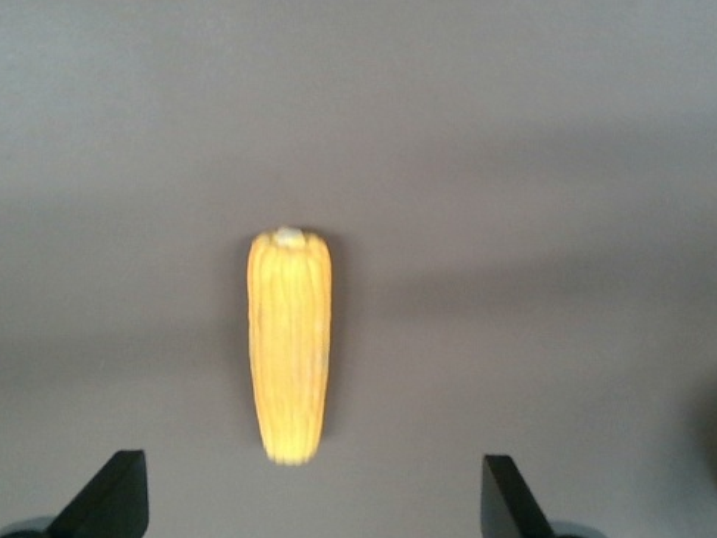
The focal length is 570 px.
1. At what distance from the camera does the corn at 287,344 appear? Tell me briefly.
34.1 centimetres.
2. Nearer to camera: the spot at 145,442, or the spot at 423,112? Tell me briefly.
Should be the spot at 423,112.
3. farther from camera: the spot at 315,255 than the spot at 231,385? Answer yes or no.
no
